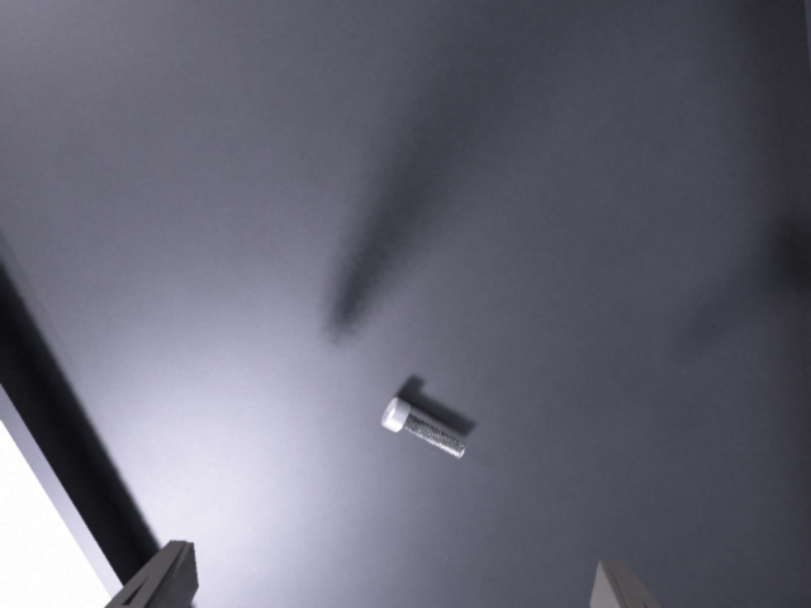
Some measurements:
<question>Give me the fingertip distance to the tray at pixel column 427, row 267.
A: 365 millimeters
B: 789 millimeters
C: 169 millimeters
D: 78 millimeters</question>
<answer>D</answer>
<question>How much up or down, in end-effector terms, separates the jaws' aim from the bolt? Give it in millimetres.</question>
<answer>13 millimeters up</answer>
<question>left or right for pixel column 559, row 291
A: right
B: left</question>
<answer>A</answer>
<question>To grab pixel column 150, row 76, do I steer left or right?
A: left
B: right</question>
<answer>A</answer>
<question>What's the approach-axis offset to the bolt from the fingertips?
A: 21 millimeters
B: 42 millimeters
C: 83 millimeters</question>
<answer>B</answer>
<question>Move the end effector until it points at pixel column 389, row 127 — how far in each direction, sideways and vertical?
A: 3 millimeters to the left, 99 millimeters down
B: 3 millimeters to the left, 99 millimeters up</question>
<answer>B</answer>
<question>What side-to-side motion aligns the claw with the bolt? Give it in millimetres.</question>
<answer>6 millimeters to the right</answer>
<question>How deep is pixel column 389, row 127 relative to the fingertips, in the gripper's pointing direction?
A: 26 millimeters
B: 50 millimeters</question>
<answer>B</answer>
